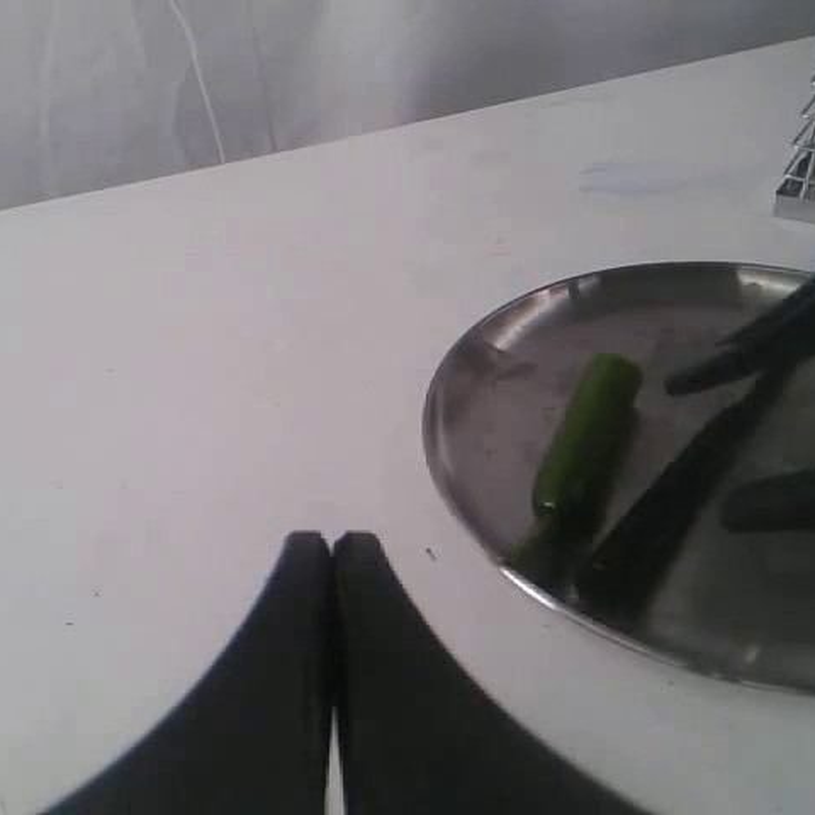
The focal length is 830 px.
What's the lateral misalignment of the plate seen at [491, 364] relative to the jaws? [millimeters] Use signs: + is left.
-81

Are my fingertips within 300 millimeters of the knife seen at [661, 511]?
Yep.

Is the pepper seen at [584, 433] within a radius of 100 millimeters around the gripper fingertips?
Nope.

In gripper-forward terms, how far away is the plate seen at [491, 364] from the tips? [millimeters]
274

